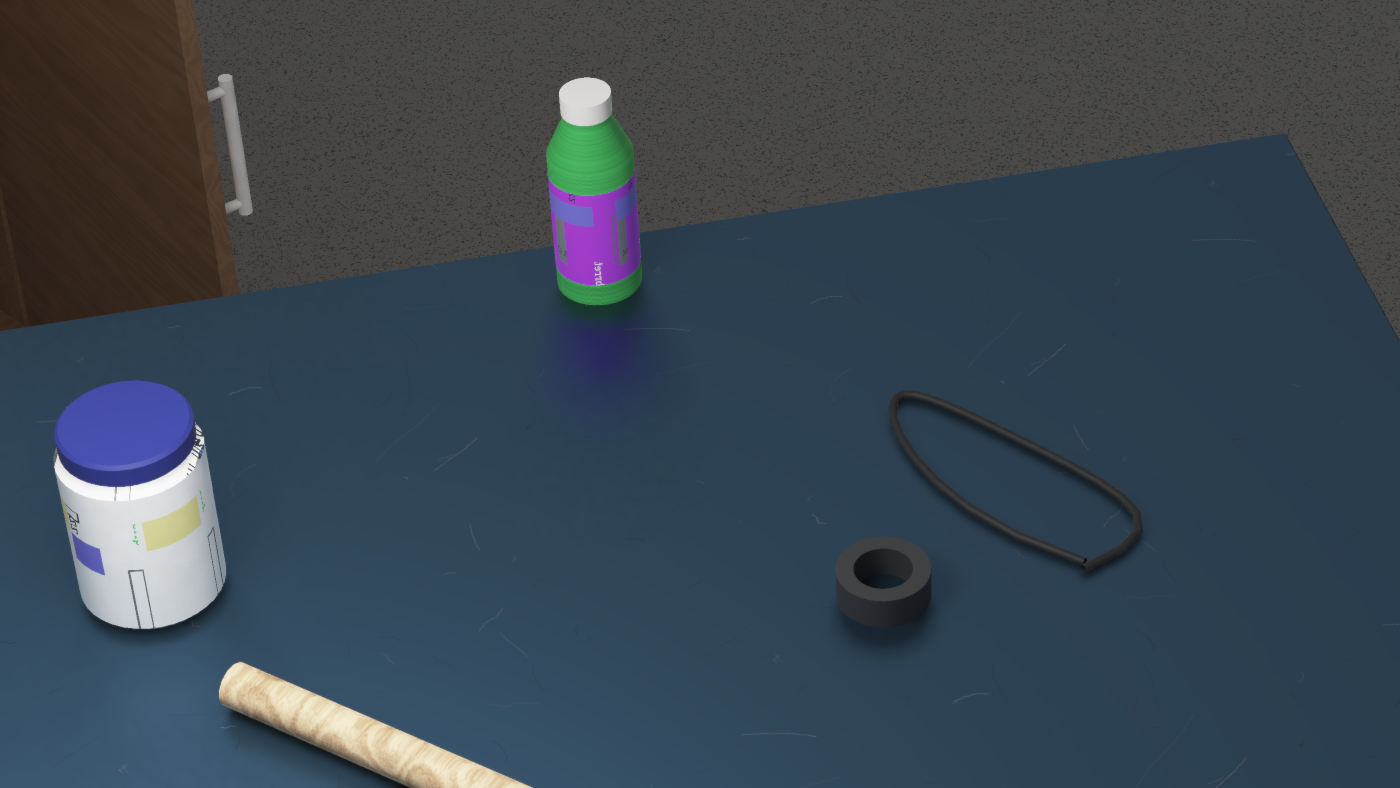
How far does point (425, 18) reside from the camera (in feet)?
13.393

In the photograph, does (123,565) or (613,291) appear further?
(613,291)

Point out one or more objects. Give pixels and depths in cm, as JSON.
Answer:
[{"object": "jar", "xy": [138, 505], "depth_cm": 192.7}]

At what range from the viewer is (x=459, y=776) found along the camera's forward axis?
186.0 cm

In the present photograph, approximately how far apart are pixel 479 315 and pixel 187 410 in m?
0.284

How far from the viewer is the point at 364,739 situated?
6.183 feet

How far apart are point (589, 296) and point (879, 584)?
0.301 meters

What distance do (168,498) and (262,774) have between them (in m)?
0.154

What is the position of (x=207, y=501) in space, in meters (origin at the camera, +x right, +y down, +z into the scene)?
(-0.263, 0.057, 1.966)

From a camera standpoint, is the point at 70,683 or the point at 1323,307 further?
the point at 1323,307

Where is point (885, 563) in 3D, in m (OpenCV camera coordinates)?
(0.100, 0.092, 1.992)

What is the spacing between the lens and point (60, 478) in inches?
76.36

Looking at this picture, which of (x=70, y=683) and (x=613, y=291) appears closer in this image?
(x=70, y=683)

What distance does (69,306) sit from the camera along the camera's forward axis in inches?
123.62

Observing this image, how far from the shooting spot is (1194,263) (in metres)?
2.195

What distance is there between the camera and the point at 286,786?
1.894 metres

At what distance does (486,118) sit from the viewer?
392.9 centimetres

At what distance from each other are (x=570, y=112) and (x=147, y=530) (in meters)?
0.365
